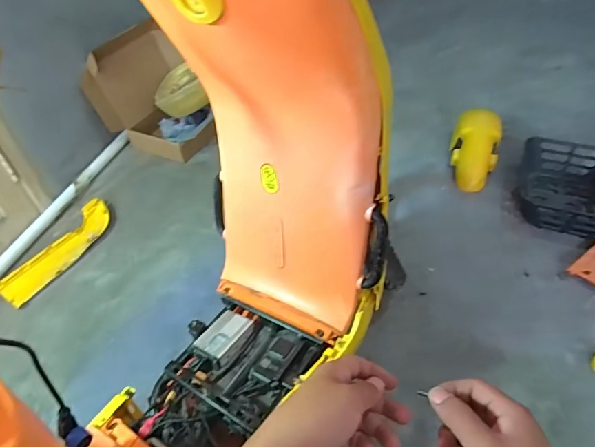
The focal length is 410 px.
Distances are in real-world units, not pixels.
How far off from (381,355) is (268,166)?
1.639ft

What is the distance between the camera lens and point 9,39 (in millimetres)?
1125

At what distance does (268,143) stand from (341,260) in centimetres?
22.1

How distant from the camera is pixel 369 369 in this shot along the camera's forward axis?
39.5 cm

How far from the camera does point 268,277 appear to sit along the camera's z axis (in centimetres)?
74.4

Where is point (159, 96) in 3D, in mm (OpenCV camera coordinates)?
(-499, -457, 1434)

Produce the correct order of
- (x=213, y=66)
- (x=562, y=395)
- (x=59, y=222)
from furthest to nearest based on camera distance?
(x=59, y=222) → (x=562, y=395) → (x=213, y=66)

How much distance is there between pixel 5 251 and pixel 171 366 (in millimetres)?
732

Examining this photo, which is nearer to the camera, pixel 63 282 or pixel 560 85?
pixel 63 282

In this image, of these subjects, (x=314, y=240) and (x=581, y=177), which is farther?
(x=581, y=177)

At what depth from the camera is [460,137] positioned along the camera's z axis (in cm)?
135.7

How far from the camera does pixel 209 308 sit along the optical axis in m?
1.039

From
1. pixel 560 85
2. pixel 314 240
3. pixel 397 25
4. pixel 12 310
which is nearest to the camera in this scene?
pixel 314 240

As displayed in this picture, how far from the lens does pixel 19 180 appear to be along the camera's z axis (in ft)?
3.700

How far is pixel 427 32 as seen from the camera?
7.118ft

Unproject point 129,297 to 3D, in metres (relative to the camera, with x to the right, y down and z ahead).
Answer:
(-0.447, 0.196, 1.060)

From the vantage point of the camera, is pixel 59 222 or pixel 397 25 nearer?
pixel 59 222

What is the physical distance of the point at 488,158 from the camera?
129.2 centimetres

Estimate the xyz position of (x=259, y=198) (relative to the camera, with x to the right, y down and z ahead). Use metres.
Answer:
(-0.066, -0.042, 0.688)

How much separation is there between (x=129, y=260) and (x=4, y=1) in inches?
31.61

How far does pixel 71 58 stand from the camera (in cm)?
129.4

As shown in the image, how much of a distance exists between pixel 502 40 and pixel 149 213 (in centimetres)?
185.7

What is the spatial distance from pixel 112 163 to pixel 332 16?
123.5 cm
